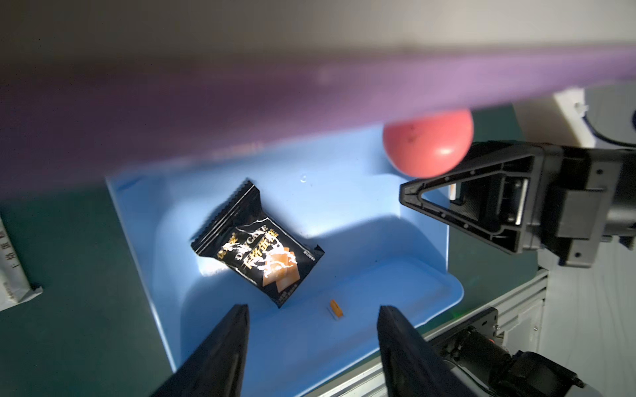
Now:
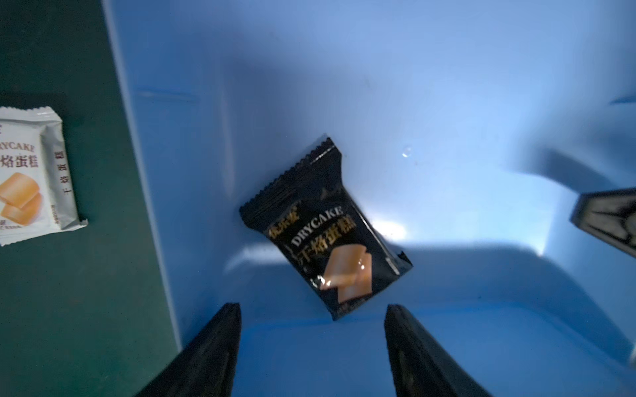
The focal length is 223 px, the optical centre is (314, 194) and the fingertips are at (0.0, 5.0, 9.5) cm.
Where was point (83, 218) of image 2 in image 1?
[36, 287]
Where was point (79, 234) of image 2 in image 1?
[35, 301]
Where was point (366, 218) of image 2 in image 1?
[284, 229]
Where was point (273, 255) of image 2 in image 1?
[222, 271]
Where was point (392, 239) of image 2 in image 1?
[306, 238]
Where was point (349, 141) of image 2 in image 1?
[263, 180]
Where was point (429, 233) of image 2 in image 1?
[329, 224]
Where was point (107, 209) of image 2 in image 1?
[59, 271]
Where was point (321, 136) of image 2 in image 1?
[244, 180]
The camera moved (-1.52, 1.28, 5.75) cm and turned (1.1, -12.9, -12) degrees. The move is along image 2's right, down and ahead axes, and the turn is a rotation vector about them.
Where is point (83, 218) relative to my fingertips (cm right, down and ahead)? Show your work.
Same point in image 1: (36, 287)
Lens distortion: small
Corrected for the turn = (36, 287) rotated by (-1.1, 12.9, 12) degrees = (127, 229)
Shift in x = 127 - 83 = 44 px
Pixels from centre = 127 - 314 = -187 px
Depth = (focal length · move right - pixels from centre · move ahead) / shift = (223 · (-1.52) - (-187) · 5.75) / 44 = (-338.96 - (-1075.25)) / 44 = 736.29 / 44 = 16.7 cm
Right of the camera = (x - centre x) · depth / focal length = (83 - 314) · 16.7 / 223 = -17.3 cm
Down from the camera = (y - centre y) · depth / focal length = (218 - 194) · 16.7 / 223 = 1.8 cm
Offset = (right, down, depth) - fingertips = (-17.3, 1.8, 16.7) - (0.0, 5.0, 9.5) = (-17.3, -3.2, 7.2) cm
Between the fingers? no
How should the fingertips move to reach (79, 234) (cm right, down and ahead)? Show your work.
Same point in image 1: (35, 301)
Lens distortion: small
Corrected for the turn = (35, 301) rotated by (-1.1, 12.9, 12) degrees = (124, 239)
Shift in x = 124 - 79 = 45 px
Pixels from centre = 124 - 314 = -190 px
Depth = (focal length · move right - pixels from centre · move ahead) / shift = (223 · (-1.52) - (-190) · 5.75) / 45 = (-338.96 - (-1092.5)) / 45 = 753.54 / 45 = 16.7 cm
Right of the camera ≈ -17.7 cm
Down from the camera ≈ 2.8 cm
Offset = (right, down, depth) - fingertips = (-17.7, 2.8, 16.7) - (0.0, 5.0, 9.5) = (-17.7, -2.2, 7.2) cm
Between the fingers? no
